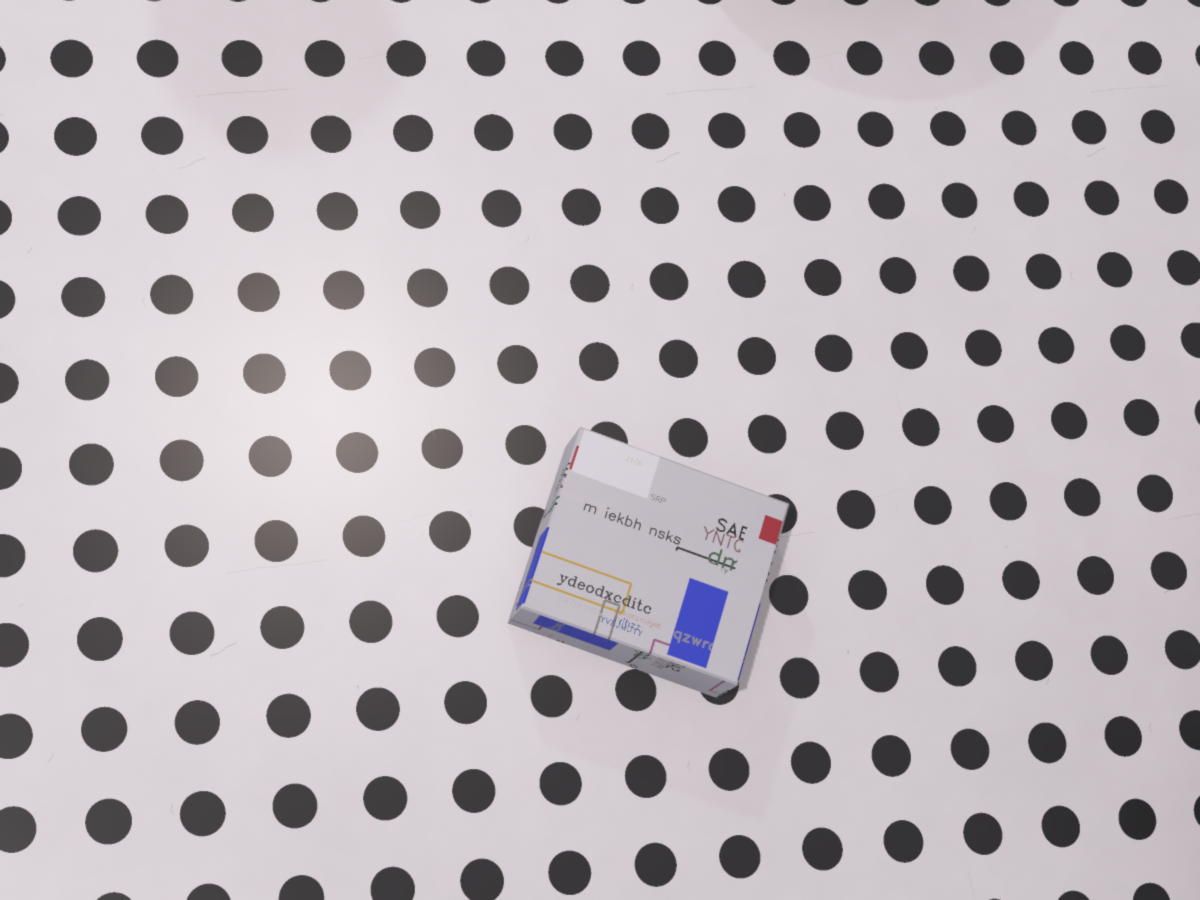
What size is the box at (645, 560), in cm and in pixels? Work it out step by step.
Real size ~ 8.5 cm
Endpoints: (540, 523), (760, 602)
Apparent size = sqrt((760 - 540)**2 + (602 - 523)**2) = 234 px
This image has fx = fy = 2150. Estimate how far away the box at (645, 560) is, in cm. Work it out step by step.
Distance = focal length * real size / apparent size = 2150 * 8.5 / 234 = 78.1 cm
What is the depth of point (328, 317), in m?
0.804
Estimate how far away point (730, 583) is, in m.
0.779
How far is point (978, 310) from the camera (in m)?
0.866
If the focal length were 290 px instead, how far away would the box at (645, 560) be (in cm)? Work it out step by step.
Distance = focal length * real size / apparent size = 290 * 8.5 / 234 = 10.5 cm
